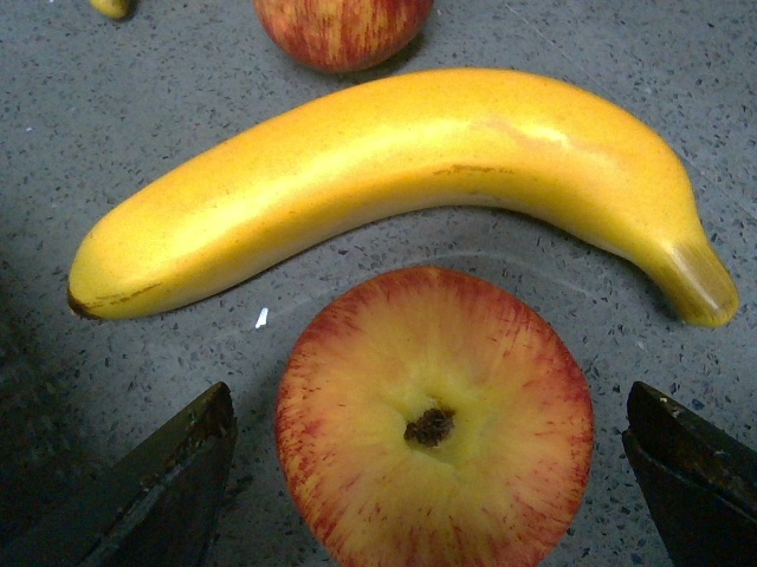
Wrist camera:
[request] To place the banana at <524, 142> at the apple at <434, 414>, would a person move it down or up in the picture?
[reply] down
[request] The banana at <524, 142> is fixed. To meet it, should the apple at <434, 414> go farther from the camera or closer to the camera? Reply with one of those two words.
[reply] farther
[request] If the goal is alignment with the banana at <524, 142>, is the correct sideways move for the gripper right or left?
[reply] right
